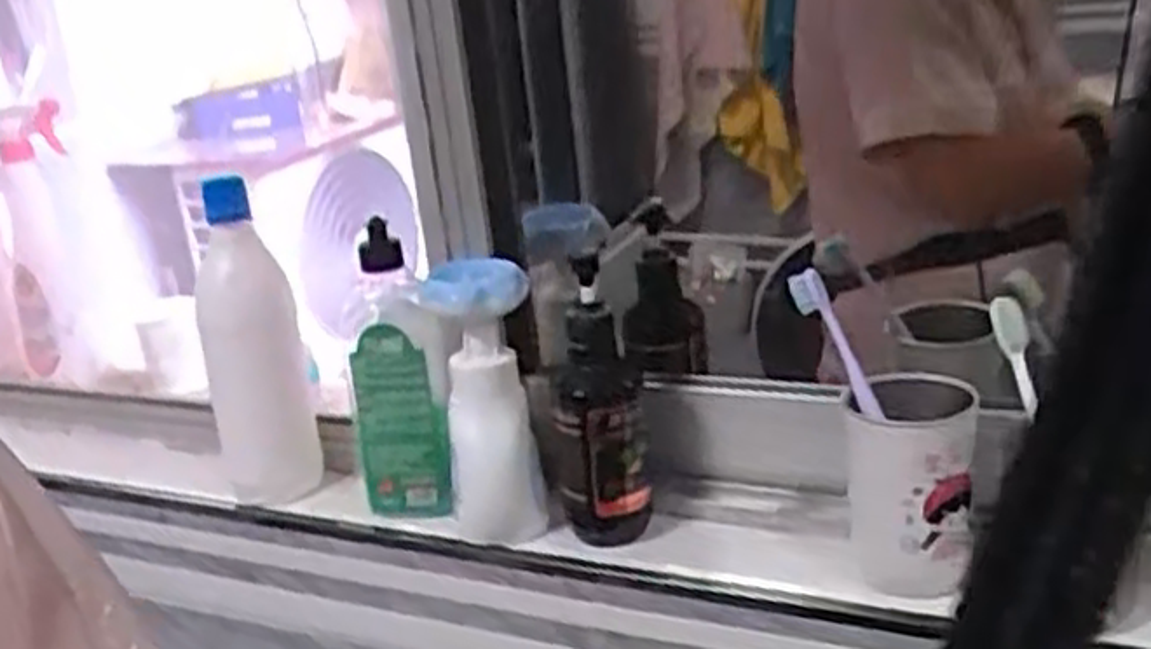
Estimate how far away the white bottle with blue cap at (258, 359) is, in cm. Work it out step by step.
Edges: (220, 175), (281, 503)
Actual span: about 25.6 cm
Apparent span = sqrt((281 - 220)^2 + (503 - 175)^2) = 334 px
Focal length: about 1180 px
Distance from the camera = focal length * actual span / apparent span = 1180 * 25.6 / 334 = 90.4 cm
